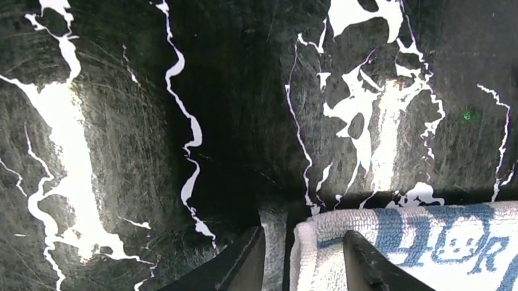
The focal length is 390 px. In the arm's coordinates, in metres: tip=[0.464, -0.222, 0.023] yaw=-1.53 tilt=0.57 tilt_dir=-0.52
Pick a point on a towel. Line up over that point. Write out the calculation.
Towel: pixel (499, 257)
Where the gripper would land: (303, 239)
Error right in the image ≈ 0.093 m
Error up in the image ≈ -0.022 m
Image right, in the arm's axes = (cos(yaw), sin(yaw)) = (cos(-1.53), sin(-1.53)) = (0.041, -0.999)
Image up, in the arm's axes = (-sin(yaw), cos(yaw)) = (0.999, 0.041)
Move = error right × image right + error up × image up = 0.093 × (0.041, -0.999) + (-0.022) × (0.999, 0.041) = (-0.018, -0.094) m
Goal = tip + move = (0.464, -0.222) + (-0.018, -0.094) = (0.446, -0.316) m
Length of the move = √((-0.018)² + (-0.094)²) = 0.096 m
Already lined up (within 0.02 m)? 0.096 ≥ 0.02, so no
